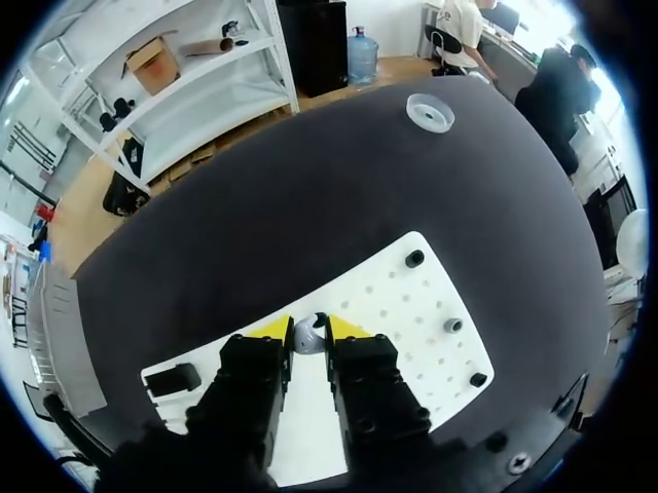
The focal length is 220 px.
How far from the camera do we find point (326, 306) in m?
0.15

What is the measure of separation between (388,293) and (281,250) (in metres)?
0.09

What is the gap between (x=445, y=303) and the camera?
5.47 inches

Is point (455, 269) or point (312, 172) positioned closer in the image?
point (455, 269)

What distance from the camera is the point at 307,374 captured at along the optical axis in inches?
5.24

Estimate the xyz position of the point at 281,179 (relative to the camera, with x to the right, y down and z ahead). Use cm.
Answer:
(-3.2, -5.5, 19.2)

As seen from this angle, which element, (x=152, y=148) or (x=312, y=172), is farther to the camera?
(x=152, y=148)

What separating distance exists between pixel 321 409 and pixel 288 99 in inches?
55.03

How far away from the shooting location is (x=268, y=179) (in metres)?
0.19

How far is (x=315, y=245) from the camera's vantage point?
0.17 meters

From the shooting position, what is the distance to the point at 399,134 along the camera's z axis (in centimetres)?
20.0

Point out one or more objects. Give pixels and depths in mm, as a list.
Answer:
- earbud (306, 337): 107 mm

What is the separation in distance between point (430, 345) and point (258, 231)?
0.539ft

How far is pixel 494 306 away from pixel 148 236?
35.4cm

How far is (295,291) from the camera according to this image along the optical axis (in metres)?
0.16

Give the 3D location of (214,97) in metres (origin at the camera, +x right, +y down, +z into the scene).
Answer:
(-0.738, -1.038, 1.202)

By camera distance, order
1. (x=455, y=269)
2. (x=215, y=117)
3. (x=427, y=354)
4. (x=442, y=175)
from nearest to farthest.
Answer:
(x=427, y=354) < (x=455, y=269) < (x=442, y=175) < (x=215, y=117)

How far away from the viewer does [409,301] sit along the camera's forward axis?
14.3 cm
